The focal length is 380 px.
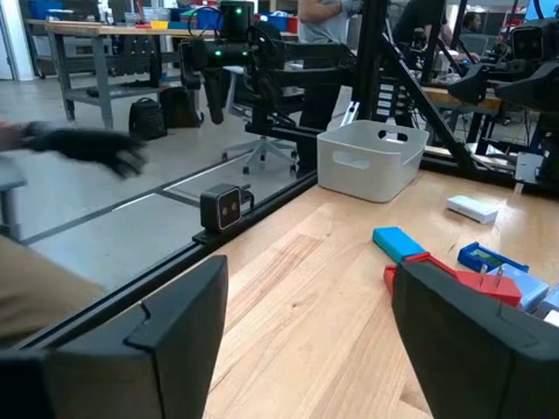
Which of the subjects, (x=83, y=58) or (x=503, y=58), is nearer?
(x=503, y=58)

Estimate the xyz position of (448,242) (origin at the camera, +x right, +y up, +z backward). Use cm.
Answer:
(21.4, -4.2, -47.7)

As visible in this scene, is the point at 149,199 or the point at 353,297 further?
the point at 149,199

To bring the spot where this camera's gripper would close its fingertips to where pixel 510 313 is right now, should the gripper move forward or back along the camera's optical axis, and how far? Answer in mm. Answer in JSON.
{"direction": "back", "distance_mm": 39}

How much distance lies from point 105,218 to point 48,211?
352 millimetres

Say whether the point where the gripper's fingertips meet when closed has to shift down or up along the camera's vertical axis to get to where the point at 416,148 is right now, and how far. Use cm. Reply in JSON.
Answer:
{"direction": "up", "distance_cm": 12.8}

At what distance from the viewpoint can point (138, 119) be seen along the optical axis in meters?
3.46

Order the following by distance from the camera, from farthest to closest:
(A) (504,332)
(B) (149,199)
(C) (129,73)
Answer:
1. (C) (129,73)
2. (B) (149,199)
3. (A) (504,332)

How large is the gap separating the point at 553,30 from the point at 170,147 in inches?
125.43

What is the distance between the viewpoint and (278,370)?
28.3 cm

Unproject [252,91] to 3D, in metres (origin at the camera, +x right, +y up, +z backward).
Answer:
(-0.064, 0.276, -0.881)

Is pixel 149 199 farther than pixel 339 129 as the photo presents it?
Yes

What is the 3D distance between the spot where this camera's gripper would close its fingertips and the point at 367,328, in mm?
245

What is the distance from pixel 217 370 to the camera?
0.28 m

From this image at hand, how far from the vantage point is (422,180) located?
67.5 cm

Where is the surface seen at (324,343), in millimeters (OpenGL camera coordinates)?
(37, -110, -310)

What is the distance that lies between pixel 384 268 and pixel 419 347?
340 mm

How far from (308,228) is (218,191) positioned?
12.7 cm

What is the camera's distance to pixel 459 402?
7.4 cm

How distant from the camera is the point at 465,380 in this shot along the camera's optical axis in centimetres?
7.1

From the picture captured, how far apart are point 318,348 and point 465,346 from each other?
250 millimetres

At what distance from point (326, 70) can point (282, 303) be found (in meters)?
0.66

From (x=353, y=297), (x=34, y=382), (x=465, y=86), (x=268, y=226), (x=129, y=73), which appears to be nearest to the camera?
(x=34, y=382)

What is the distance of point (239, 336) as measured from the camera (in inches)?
12.33

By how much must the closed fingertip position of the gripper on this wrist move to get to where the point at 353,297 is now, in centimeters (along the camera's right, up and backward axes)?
(6.1, -6.7, -25.8)

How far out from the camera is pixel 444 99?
180.8 centimetres

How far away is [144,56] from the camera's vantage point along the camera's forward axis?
3.69 meters
